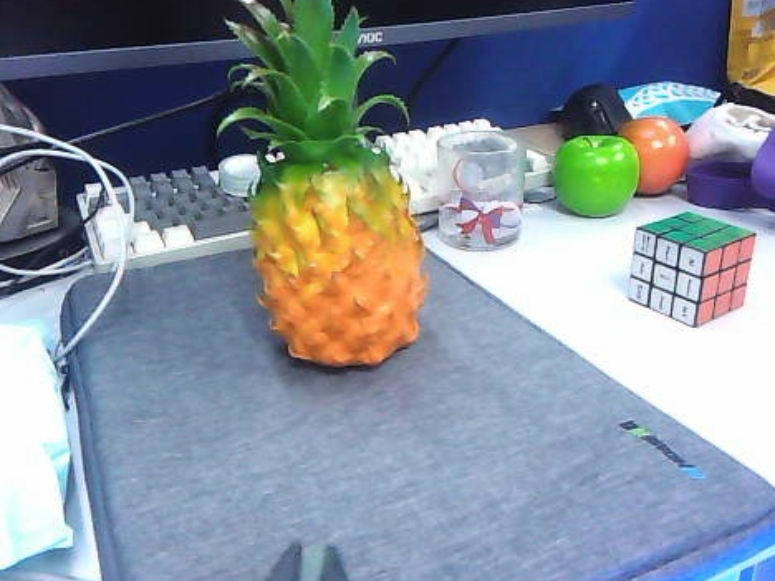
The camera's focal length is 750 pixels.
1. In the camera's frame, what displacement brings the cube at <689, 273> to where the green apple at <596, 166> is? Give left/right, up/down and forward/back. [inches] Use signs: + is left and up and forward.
(+0.5, +3.7, +7.1)
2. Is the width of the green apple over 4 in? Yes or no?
No
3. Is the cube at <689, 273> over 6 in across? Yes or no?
No
